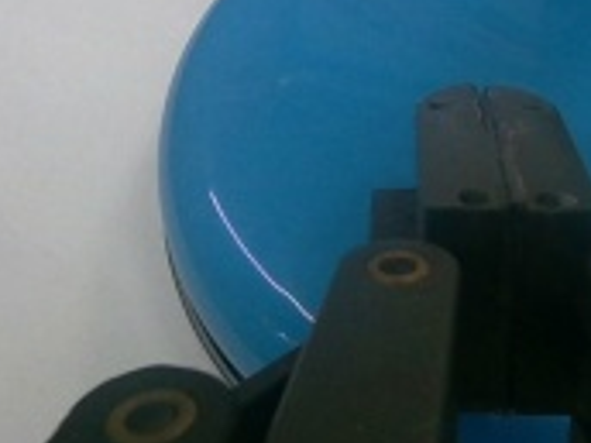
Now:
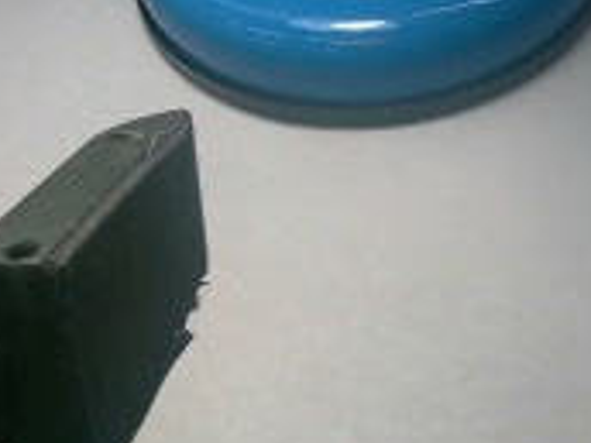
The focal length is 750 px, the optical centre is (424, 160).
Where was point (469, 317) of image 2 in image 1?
out of view
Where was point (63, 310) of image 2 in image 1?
on the gripper
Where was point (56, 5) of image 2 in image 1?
[40, 265]
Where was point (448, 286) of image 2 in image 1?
out of view
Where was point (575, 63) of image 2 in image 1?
out of view
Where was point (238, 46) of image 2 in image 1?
hidden
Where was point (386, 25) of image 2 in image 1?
out of view
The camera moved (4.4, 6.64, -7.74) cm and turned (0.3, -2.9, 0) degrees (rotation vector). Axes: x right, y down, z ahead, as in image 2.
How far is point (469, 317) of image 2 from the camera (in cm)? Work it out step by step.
Match in image 1: out of view, so can't triangulate
Estimated depth: about 15.6 cm
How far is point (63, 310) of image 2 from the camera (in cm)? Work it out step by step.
Match in image 1: it moves with the camera, so can't triangulate
Estimated depth: about 6.7 cm
